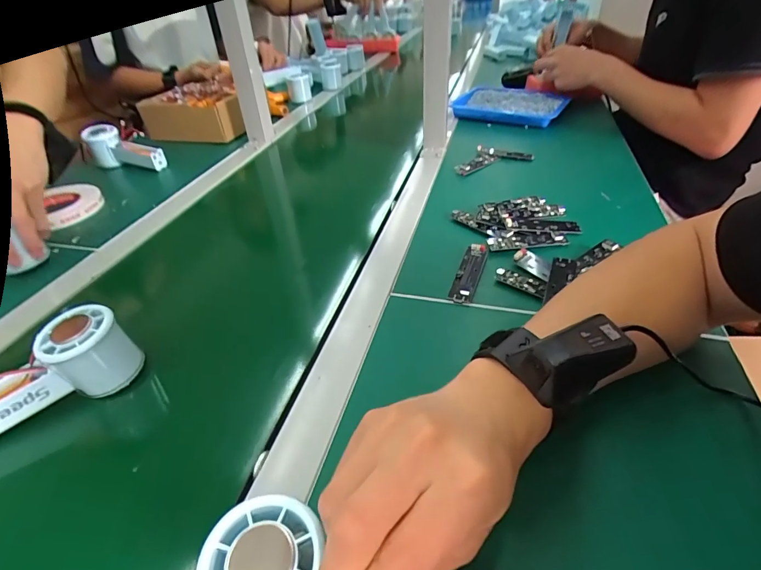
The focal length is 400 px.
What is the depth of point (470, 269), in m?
0.42
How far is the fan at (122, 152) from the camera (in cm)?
71.4
